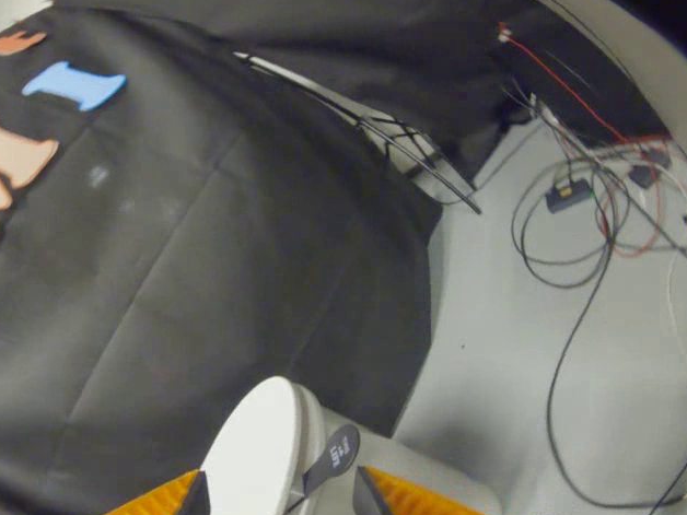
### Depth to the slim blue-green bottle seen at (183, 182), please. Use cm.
I don't see any slim blue-green bottle in this image.

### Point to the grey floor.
(503, 354)

